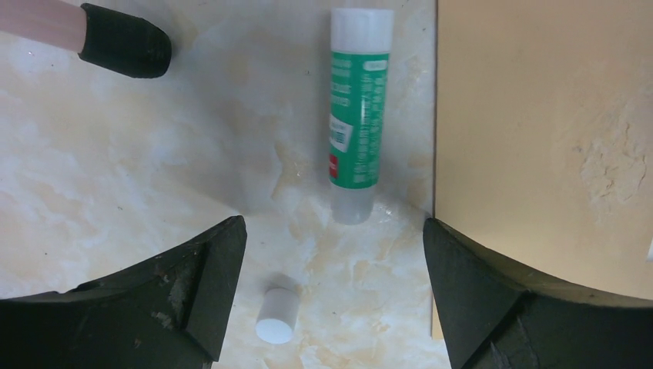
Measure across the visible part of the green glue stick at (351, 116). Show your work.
Real span ~ 1.8 cm
Edges: (330, 116), (383, 116)
Apparent span = 383 - 330 = 53 px
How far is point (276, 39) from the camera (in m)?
0.119
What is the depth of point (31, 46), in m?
0.129
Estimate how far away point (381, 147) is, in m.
0.135
